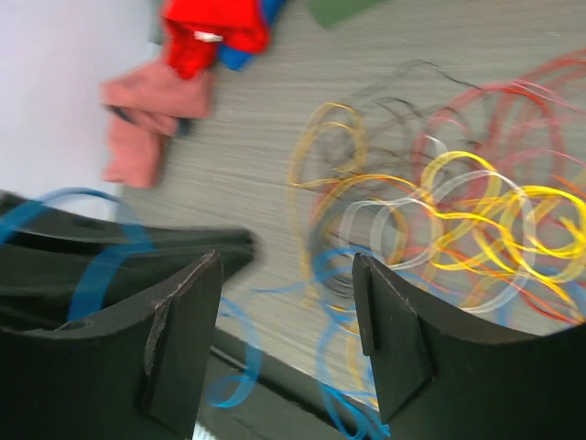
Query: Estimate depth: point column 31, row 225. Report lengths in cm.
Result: ~16.0 centimeters
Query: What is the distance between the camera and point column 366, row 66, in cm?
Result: ~46.9 centimeters
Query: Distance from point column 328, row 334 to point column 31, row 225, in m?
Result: ~0.353 meters
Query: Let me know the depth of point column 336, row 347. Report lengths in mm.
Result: ~434 millimeters
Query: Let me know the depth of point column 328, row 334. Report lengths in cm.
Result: ~44.3 centimeters
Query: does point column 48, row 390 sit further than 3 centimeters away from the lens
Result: Yes
